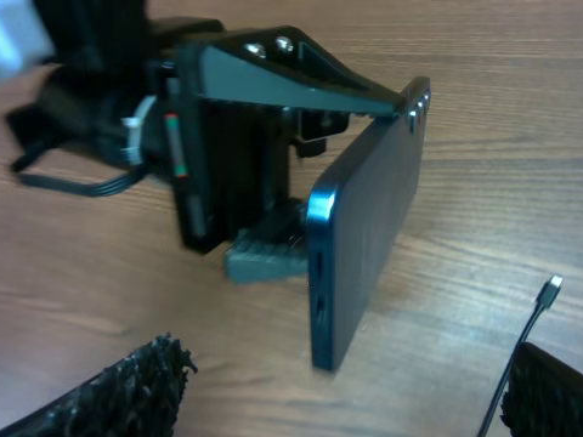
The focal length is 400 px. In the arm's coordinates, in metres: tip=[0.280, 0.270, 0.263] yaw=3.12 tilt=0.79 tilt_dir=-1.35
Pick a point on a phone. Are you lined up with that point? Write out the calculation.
Phone: at (362, 193)
Where the gripper would land if lowered vertically: (425, 356)
Gap right in the picture ≈ 0.000 m
Gap up in the picture ≈ 0.050 m
Picture right, in the arm's axes = (cos(yaw), sin(yaw)) = (cos(3.12), sin(3.12)) = (-1.000, 0.022)
Picture up, in the arm's axes = (-sin(yaw), cos(yaw)) = (-0.022, -1.000)
Move = gap right × picture right + gap up × picture up = 0.000 × (-1.000, 0.022) + 0.050 × (-0.022, -1.000) = (-0.001, -0.050) m
Goal = tip + move = (0.280, 0.270) + (-0.001, -0.050) = (0.279, 0.220) m
Length of the move = √((-0.001)² + (-0.050)²) = 0.050 m
Lined up (within 0.02 m)? 0.050 ≥ 0.02, so no
